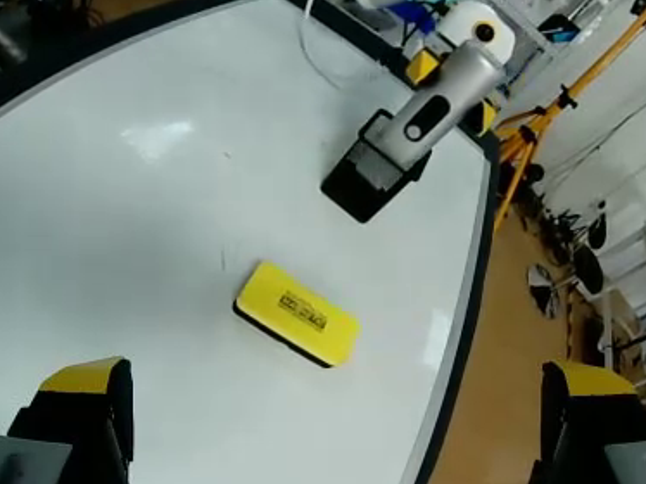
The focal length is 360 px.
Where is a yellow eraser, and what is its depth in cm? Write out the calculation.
Position in the image: (284, 308)
Edge pixels: (248, 284), (350, 352)
Apparent span = √((350 − 248)² + (352 − 284)²) = 123 px
True span ≈ 10.8 cm
Distance from the camera = focal length × true span / apparent span = 360 × 10.8 / 123 = 31.6 cm
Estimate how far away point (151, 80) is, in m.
0.395
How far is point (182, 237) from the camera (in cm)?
31.7
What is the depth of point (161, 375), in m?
0.242
